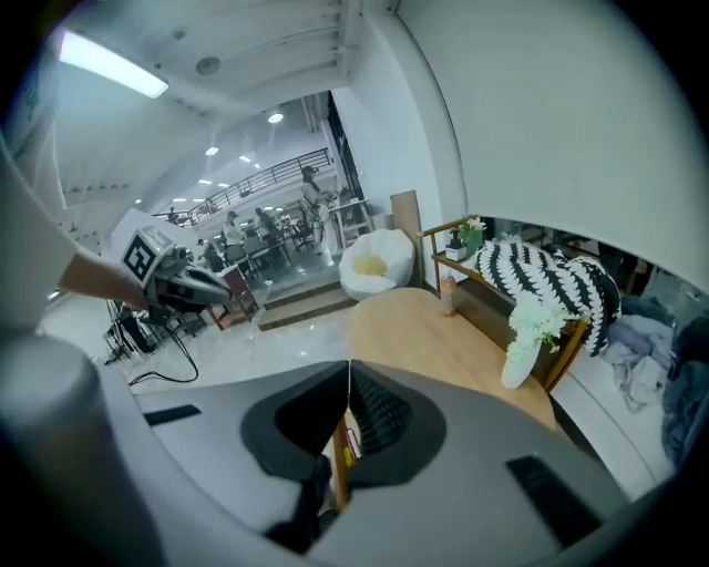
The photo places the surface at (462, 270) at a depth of 576 mm.
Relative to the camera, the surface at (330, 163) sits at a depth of 3236 mm.
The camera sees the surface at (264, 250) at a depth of 3083 mm.
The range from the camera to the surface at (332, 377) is 86 mm.
